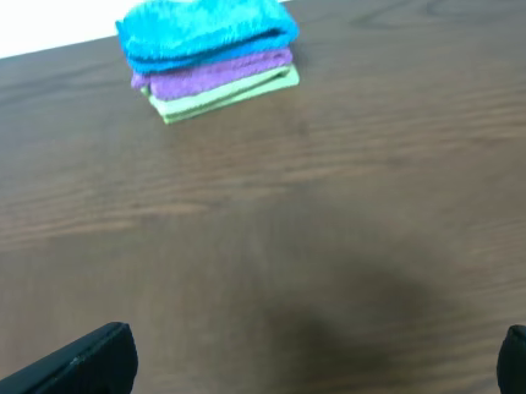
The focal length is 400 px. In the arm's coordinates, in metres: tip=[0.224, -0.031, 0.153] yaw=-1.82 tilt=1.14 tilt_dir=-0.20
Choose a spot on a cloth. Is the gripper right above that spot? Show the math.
Cloth: pixel (213, 29)
Spot straight below the gripper: below the picture
Gap right in the picture: about -0.102 m
Gap up in the picture: about 0.319 m
Picture right, in the arm's axes = (cos(yaw), sin(yaw)) = (cos(-1.82), sin(-1.82)) = (-0.247, -0.969)
Picture up, in the arm's axes = (-sin(yaw), cos(yaw)) = (0.969, -0.247)
Move = gap right * picture right + gap up * picture up = -0.102 * (-0.247, -0.969) + 0.319 * (0.969, -0.247) = (0.334, 0.020) m
Target = tip + move = (0.224, -0.031) + (0.334, 0.020) = (0.558, -0.011) m
Distance to move = sqrt(0.334^2 + 0.020^2) = 0.335 m
Lined up (within 0.02 m)? 0.335 >= 0.02, so no
